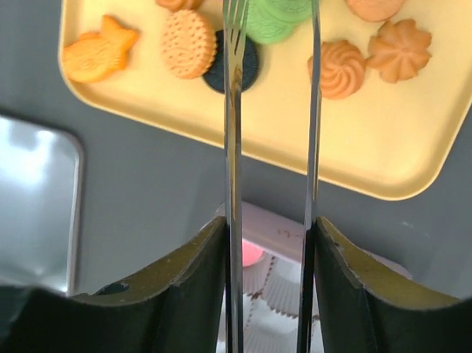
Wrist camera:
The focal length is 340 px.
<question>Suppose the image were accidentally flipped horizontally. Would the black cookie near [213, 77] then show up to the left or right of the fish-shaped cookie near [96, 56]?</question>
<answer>Left</answer>
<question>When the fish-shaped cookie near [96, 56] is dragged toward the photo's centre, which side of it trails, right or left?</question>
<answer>Left</answer>
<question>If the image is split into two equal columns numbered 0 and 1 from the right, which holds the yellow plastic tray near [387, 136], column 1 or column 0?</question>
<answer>Column 0</answer>
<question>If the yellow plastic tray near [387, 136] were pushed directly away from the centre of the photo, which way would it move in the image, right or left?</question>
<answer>Right</answer>
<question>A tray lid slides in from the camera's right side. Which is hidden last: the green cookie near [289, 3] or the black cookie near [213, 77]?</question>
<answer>The black cookie</answer>
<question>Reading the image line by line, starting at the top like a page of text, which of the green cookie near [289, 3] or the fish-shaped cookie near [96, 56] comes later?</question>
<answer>The fish-shaped cookie</answer>
